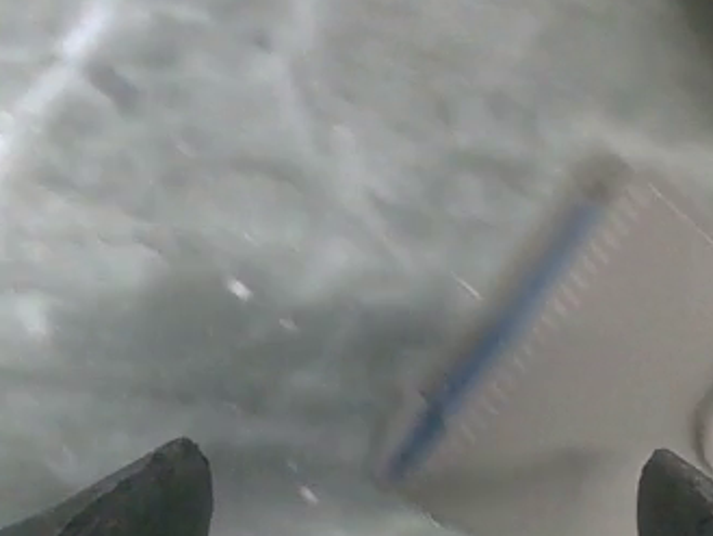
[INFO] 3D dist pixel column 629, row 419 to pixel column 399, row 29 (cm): 8
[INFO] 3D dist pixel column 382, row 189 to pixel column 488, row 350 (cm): 3
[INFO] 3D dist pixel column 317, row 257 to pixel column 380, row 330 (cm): 2
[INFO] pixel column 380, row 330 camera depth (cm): 18
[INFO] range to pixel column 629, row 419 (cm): 17
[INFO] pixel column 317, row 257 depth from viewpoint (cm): 17
